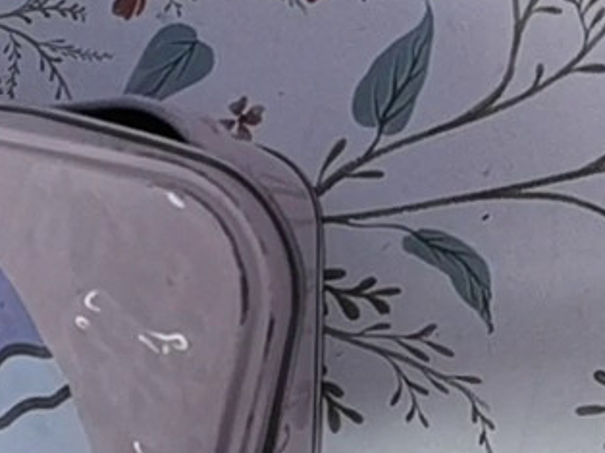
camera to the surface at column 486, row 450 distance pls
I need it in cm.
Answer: 13.9
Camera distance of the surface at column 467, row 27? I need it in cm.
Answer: 14.4
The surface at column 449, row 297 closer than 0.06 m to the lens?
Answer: no
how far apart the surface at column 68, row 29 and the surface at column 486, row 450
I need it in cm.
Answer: 15.5
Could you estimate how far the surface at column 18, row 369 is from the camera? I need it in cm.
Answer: 9.8
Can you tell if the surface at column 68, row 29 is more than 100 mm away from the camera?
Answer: yes
